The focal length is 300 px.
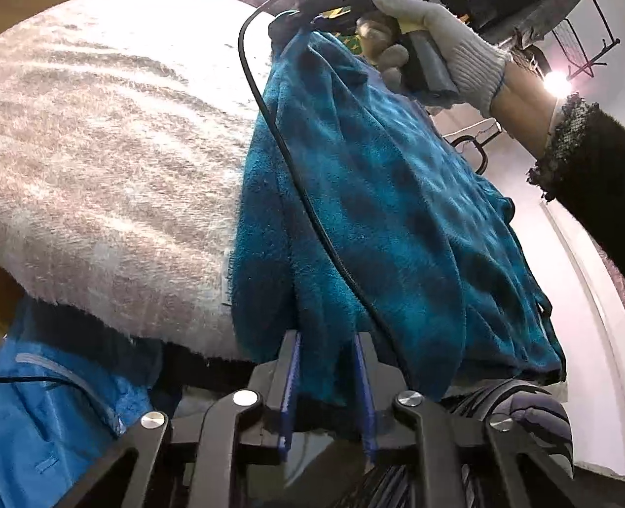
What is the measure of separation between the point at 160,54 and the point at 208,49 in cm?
6.7

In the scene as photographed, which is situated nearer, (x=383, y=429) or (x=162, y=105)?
(x=383, y=429)

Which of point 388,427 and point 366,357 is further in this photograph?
point 366,357

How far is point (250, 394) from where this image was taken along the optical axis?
0.259ft

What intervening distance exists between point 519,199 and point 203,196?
1.78 meters

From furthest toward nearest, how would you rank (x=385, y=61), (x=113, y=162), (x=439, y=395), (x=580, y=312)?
(x=580, y=312) > (x=385, y=61) > (x=439, y=395) > (x=113, y=162)

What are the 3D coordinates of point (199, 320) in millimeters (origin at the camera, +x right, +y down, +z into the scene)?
(-49, 28, 122)

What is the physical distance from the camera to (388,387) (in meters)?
0.09

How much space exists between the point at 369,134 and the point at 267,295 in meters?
0.20

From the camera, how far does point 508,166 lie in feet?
5.07

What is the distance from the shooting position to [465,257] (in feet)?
0.85

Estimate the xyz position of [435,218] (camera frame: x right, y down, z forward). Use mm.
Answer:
(96, -28, 224)

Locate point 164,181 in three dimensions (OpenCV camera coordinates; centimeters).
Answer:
(-7.7, -3.8, 14.2)

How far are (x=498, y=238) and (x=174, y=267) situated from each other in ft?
1.74

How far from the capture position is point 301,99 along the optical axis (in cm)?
24.3

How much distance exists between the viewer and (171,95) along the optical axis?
0.18 metres

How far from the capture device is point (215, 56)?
247mm

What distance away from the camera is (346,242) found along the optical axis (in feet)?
0.56

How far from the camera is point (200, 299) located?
123 millimetres

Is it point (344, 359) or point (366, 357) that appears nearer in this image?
point (366, 357)

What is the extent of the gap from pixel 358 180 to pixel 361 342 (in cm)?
14.3

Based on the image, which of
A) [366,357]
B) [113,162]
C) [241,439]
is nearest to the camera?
[241,439]

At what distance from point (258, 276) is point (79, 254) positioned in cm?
8.2
